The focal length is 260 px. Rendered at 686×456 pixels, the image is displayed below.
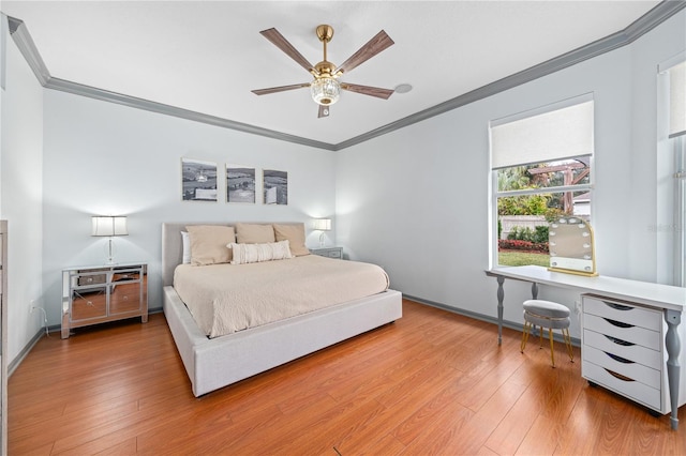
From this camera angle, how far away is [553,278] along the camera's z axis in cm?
212

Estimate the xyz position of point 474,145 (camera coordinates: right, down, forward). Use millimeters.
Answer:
(1614, -1021, 3221)

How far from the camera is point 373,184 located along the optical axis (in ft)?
15.1

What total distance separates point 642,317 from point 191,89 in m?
4.50

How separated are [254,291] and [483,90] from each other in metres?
3.32

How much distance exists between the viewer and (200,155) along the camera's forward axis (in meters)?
3.86

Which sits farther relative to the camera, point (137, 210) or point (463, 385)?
point (137, 210)

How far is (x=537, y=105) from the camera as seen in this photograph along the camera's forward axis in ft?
8.91

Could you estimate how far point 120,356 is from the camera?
235cm

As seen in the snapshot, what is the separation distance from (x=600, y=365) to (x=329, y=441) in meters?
1.92

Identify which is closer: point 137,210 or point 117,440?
point 117,440

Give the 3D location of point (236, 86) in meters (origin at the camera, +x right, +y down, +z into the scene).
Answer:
(-1.22, -1.63, 3.01)

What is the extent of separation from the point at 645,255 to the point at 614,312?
76 centimetres

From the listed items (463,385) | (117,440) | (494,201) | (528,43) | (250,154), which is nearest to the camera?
(117,440)

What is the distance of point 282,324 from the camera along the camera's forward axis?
7.13 ft

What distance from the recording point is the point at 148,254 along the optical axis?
136 inches

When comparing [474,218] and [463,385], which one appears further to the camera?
[474,218]

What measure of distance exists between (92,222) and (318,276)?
2692 millimetres

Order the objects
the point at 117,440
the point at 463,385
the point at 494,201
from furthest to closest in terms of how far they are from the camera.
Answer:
the point at 494,201 > the point at 463,385 > the point at 117,440

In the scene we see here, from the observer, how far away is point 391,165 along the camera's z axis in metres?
4.27

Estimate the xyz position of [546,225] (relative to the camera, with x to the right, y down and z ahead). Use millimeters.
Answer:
(2179, -29, 2811)

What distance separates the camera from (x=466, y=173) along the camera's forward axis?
10.8 ft

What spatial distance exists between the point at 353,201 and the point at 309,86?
300 centimetres
